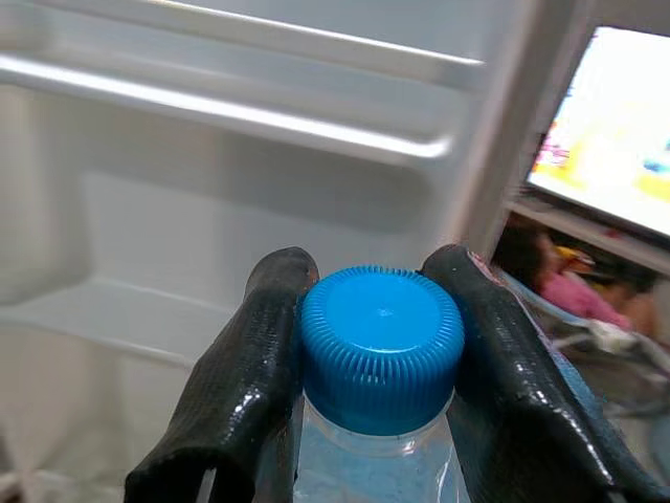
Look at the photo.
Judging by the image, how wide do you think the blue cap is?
The blue cap measures 2.6 cm across.
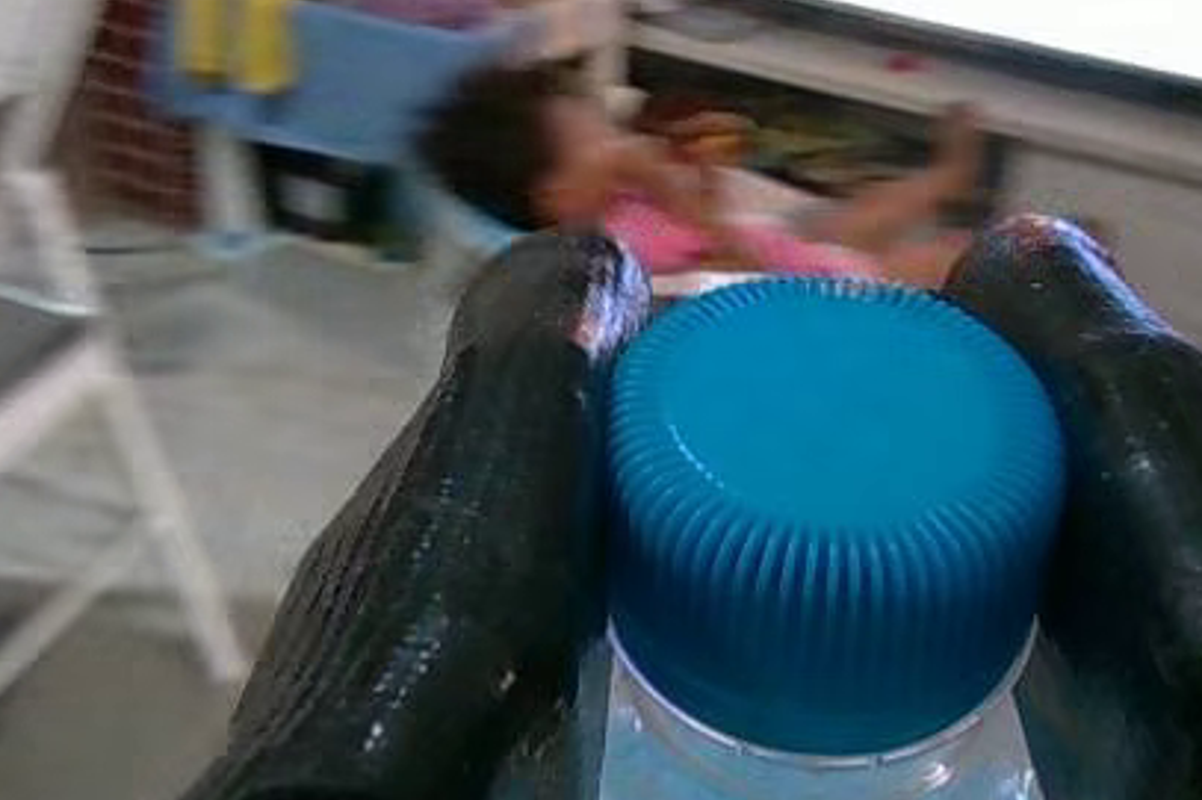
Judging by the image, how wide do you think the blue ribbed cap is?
The blue ribbed cap measures 2.6 cm across.
